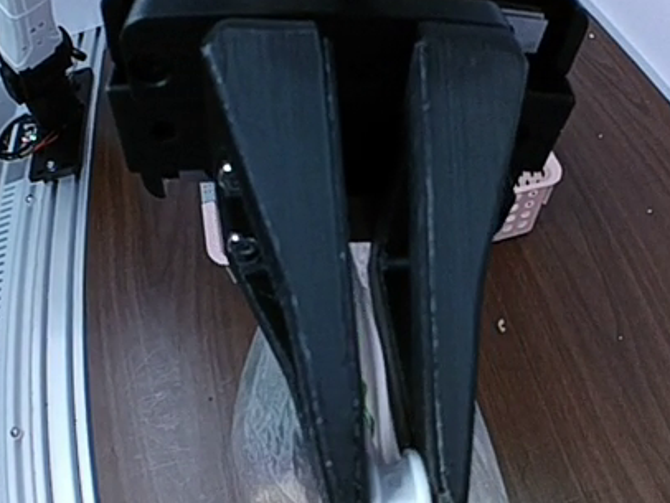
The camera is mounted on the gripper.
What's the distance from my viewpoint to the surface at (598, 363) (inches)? 16.8 in.
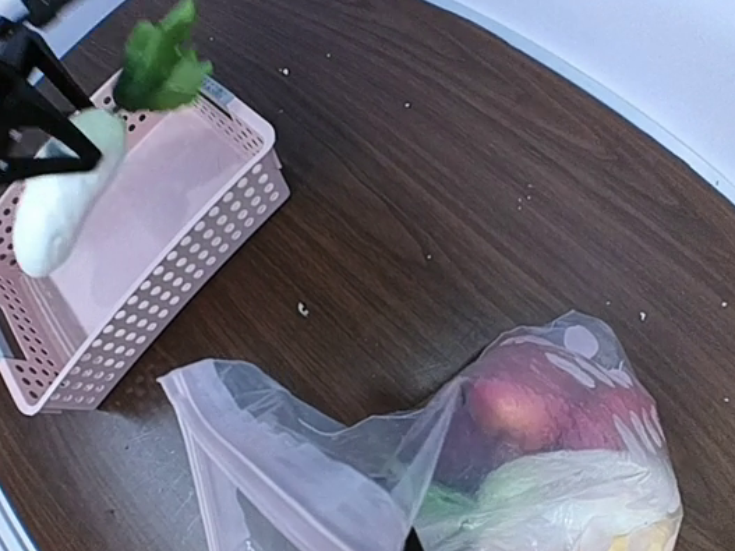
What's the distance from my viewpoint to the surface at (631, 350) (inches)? 12.9 in.
